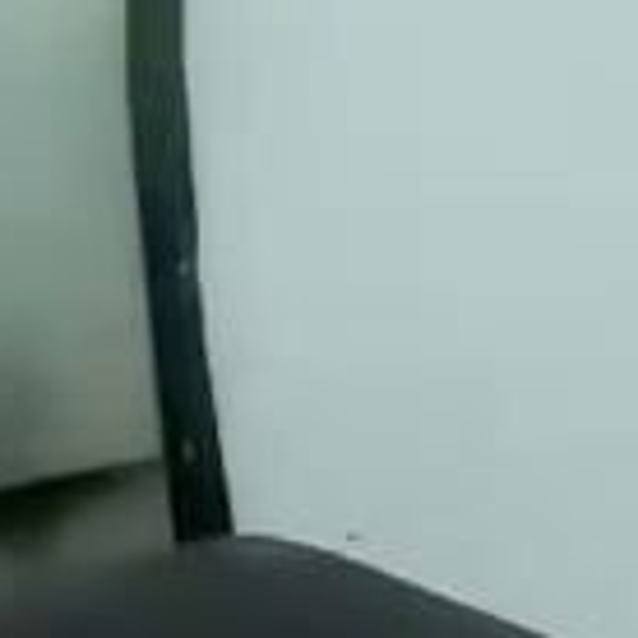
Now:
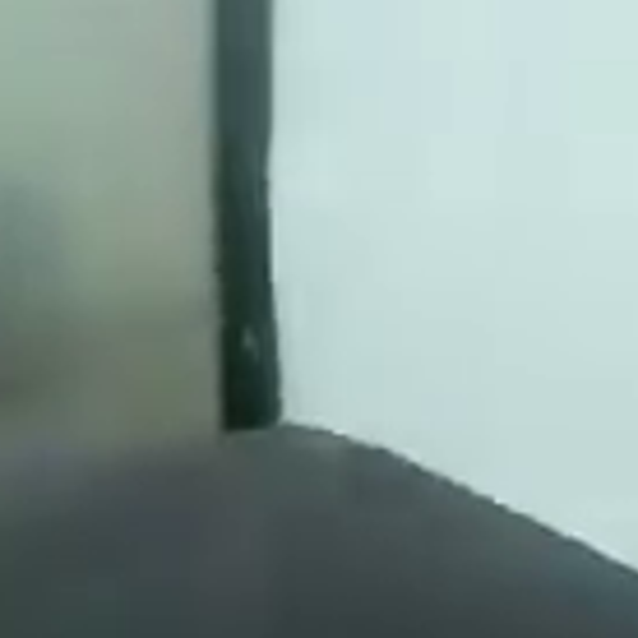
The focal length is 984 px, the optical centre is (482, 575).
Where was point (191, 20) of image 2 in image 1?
[113, 120]
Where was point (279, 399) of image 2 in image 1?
[228, 510]
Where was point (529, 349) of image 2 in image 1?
[452, 416]
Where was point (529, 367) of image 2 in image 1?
[454, 437]
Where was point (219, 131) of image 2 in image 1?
[149, 232]
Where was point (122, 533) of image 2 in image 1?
out of view
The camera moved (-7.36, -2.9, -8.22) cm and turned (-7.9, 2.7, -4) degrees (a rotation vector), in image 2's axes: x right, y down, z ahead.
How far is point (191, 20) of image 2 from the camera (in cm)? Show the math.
Same point in image 1: (113, 120)
Lens distortion: too large to triangulate
Depth ≈ 84.1 cm
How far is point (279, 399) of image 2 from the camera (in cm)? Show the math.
Same point in image 1: (228, 510)
Lens distortion: too large to triangulate
Depth ≈ 102.4 cm
